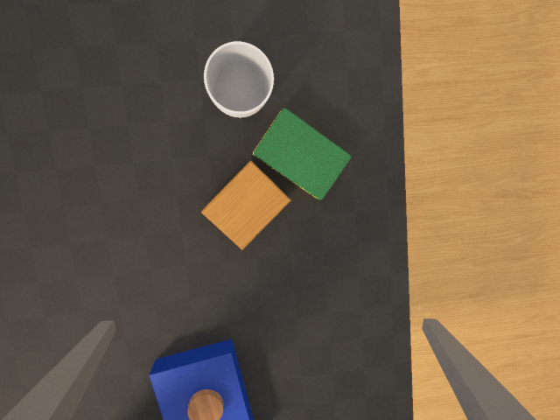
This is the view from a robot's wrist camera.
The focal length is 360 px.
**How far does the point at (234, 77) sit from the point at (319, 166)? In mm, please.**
127 millimeters

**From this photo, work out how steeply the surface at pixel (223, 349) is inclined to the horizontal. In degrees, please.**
90°

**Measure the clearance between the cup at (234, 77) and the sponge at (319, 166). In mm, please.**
18 millimeters

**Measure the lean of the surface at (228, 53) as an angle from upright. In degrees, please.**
2°

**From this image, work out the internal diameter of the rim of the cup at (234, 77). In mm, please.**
57 millimeters

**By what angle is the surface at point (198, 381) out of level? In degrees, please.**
0°

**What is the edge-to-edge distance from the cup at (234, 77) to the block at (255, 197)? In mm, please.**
43 millimeters

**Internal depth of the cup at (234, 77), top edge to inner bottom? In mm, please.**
57 millimeters

